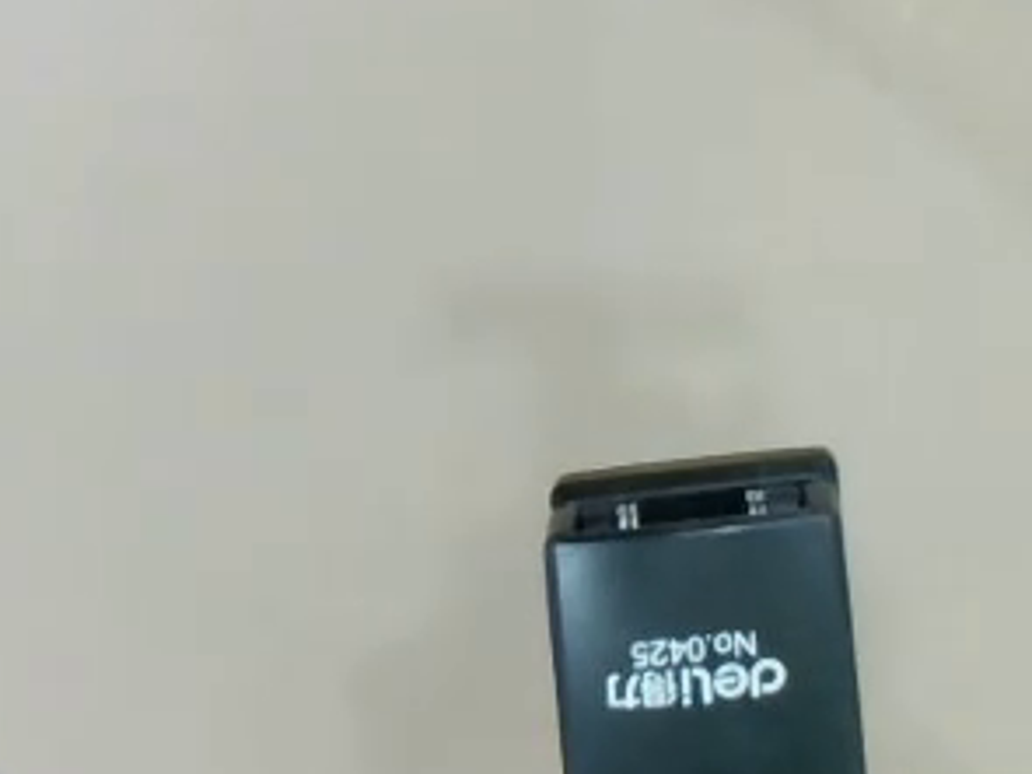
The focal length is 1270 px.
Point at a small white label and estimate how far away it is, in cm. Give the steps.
Position in the image: (708, 667)
Edges: (607, 679), (778, 662)
Apparent size = √((778 − 607)² + (679 − 662)²) = 172 px
True size ≈ 1.6 cm
Depth = focal length × true size ÷ apparent size = 1270 × 1.6 ÷ 172 = 11.8 cm
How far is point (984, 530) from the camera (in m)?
0.35
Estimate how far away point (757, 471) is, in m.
0.13
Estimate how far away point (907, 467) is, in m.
0.34
